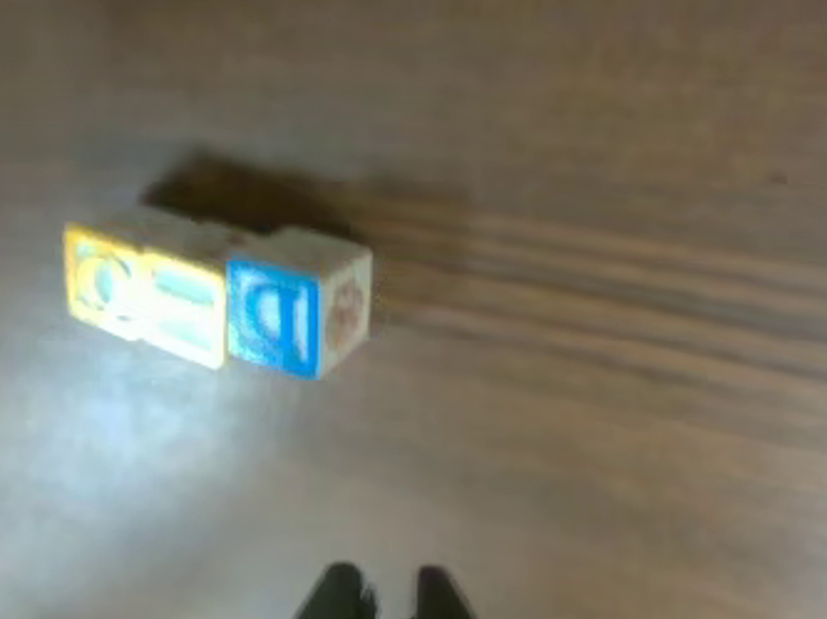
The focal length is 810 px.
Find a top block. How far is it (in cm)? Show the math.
Location: (299, 272)
Endpoints: (229, 303), (368, 303)
Apparent size = 368 − 229 = 139 px
Physical size ≈ 4.0 cm
Distance from the camera = focal length × physical size ÷ apparent size = 810 × 4.0 ÷ 139 = 23.3 cm
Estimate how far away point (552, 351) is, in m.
0.222
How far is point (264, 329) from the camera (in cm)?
22.3
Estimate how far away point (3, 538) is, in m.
0.390
